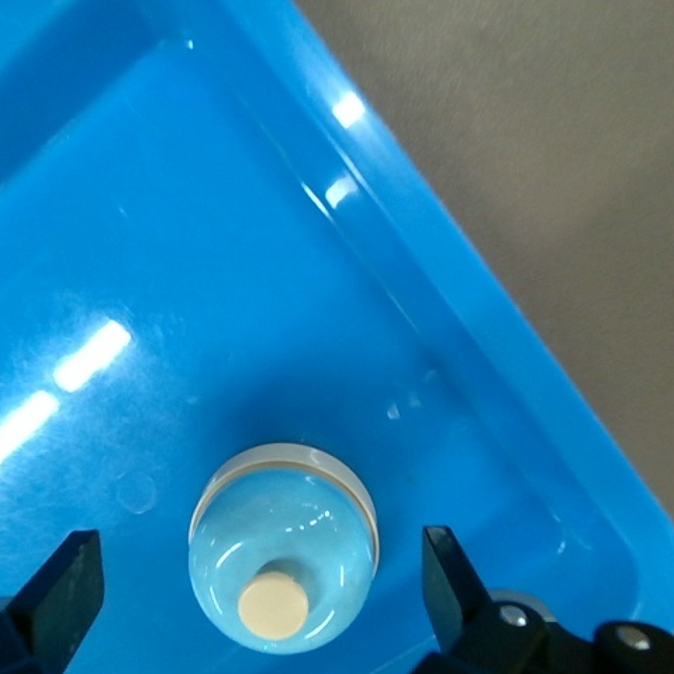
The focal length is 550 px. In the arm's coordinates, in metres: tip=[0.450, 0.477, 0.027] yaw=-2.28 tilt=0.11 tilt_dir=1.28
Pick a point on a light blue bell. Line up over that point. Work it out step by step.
Light blue bell: pixel (282, 545)
Going straight down, the gripper lands at: (261, 538)
Offset right in the image ~ 0.007 m
Offset up in the image ~ 0.002 m
Image right, in the arm's axes = (cos(yaw), sin(yaw)) = (cos(-2.28), sin(-2.28)) = (-0.651, -0.759)
Image up, in the arm's axes = (-sin(yaw), cos(yaw)) = (0.759, -0.651)
Move = offset right * image right + offset up * image up = 0.007 * (-0.651, -0.759) + 0.002 * (0.759, -0.651) = (-0.003, -0.007) m
New position = tip + move = (0.450, 0.477) + (-0.003, -0.007) = (0.447, 0.470) m
Distance to move = sqrt((-0.003)**2 + (-0.007)**2) = 0.008 m
Already lined up (within 0.02 m)? 0.008 < 0.02, so yes
